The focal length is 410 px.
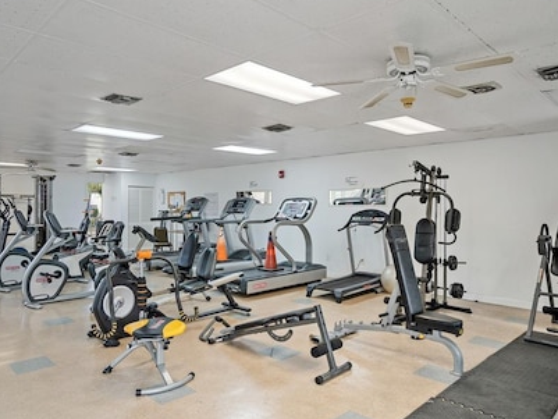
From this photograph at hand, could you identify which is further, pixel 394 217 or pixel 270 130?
pixel 270 130

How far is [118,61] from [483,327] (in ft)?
15.1

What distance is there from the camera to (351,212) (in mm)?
7713

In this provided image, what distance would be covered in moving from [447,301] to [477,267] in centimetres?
72

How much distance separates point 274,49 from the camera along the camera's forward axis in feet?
8.75

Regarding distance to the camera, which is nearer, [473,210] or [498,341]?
[498,341]

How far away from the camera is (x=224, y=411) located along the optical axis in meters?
2.66

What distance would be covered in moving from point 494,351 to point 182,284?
361 centimetres

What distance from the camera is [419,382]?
325 centimetres

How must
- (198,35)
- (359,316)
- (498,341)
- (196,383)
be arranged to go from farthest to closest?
(359,316) > (498,341) > (196,383) > (198,35)

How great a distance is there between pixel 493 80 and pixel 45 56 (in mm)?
3405

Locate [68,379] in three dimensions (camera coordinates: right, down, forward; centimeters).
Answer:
(-162, 131, 305)

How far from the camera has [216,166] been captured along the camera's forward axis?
9.79 meters

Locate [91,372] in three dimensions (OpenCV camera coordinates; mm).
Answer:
(-1513, 1305, 3195)

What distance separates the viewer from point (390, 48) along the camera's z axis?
262 centimetres

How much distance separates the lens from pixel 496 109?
172 inches

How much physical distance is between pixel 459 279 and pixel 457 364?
3.25 meters

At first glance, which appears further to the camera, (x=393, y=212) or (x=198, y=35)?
(x=393, y=212)

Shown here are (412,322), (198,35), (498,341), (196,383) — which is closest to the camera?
(198,35)

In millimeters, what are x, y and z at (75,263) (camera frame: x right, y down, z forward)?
(-3769, 1001, 7339)

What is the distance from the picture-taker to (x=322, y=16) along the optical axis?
88.1 inches

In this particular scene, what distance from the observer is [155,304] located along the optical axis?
3.80 m

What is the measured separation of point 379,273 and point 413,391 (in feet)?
13.3
